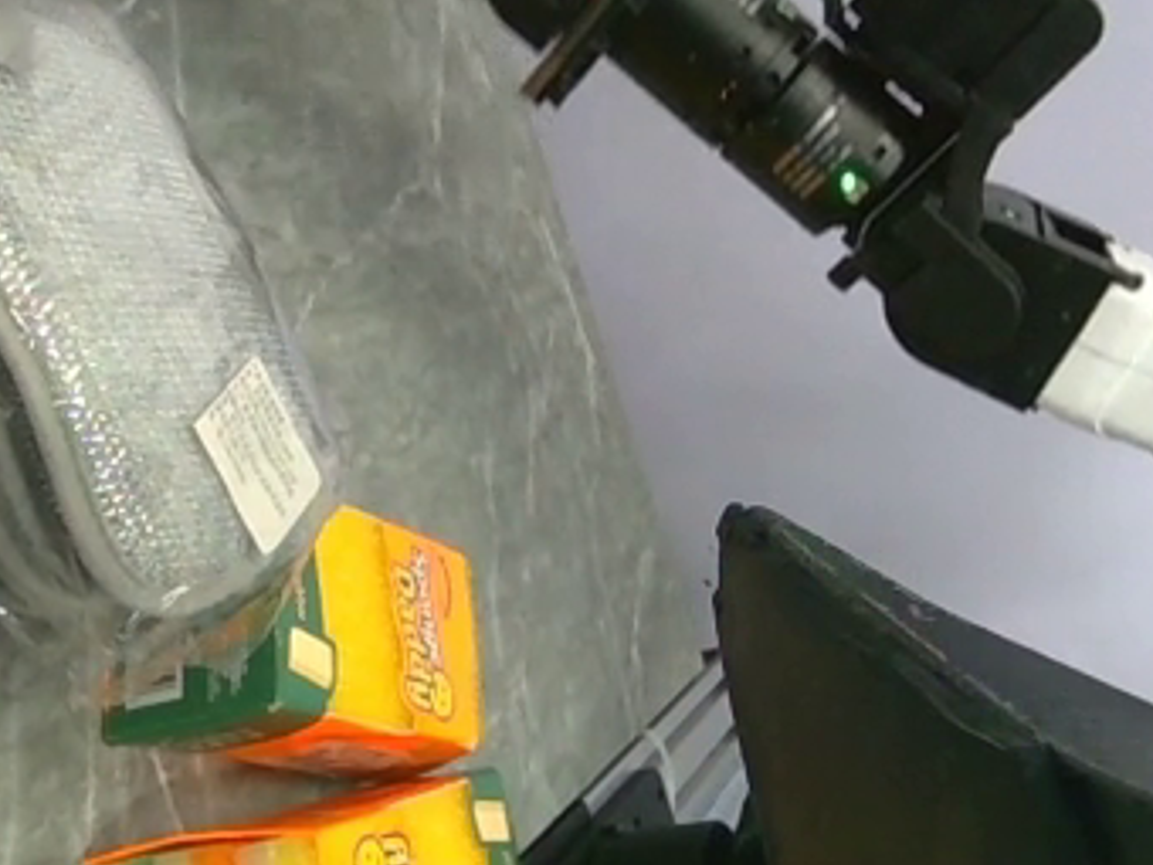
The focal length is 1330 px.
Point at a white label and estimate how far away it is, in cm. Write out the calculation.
Location: (249, 432)
Edges: (228, 388), (294, 522)
Size in pixels = √((294 - 228)² + (522 - 388)²) = 149 px
Real size ≈ 3.7 cm
Depth = focal length × real size / size in pixels = 1330 × 3.7 / 149 = 33.0 cm
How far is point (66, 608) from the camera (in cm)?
31.4
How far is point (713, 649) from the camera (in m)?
0.89
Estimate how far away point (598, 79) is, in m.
0.89
